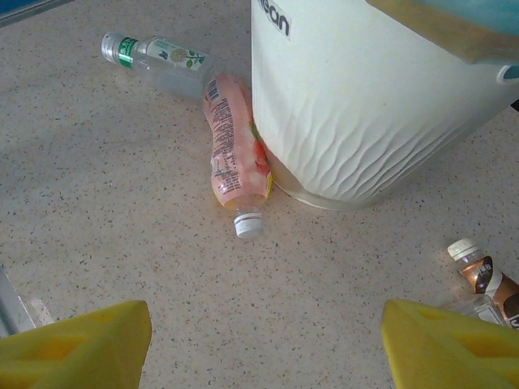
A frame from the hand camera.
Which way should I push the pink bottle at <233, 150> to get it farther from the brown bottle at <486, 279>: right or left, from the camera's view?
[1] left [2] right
[1] left
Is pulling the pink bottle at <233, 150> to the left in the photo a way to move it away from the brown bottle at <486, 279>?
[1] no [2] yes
[2] yes
